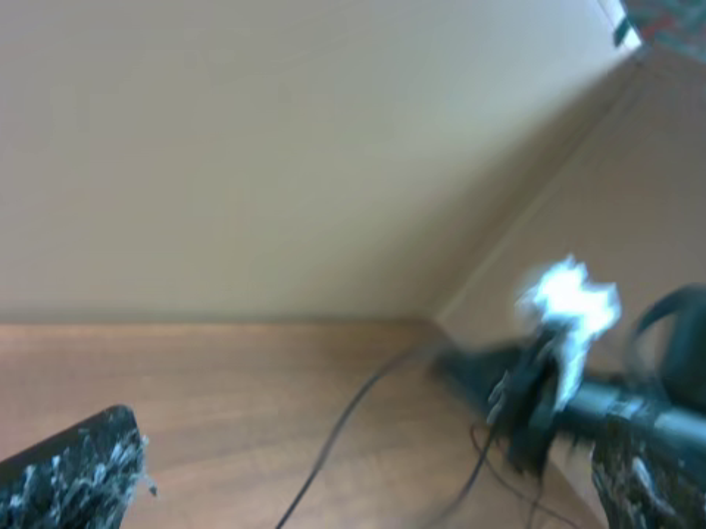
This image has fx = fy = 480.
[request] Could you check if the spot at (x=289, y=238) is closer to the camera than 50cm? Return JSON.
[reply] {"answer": false}
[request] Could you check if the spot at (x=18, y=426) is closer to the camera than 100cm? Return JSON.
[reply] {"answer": true}
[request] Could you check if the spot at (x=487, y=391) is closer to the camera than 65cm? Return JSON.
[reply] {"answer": true}
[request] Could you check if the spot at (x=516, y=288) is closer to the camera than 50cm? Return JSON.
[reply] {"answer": false}
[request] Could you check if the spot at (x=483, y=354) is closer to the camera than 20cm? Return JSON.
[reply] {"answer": false}
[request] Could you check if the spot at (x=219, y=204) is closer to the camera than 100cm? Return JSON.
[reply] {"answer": true}
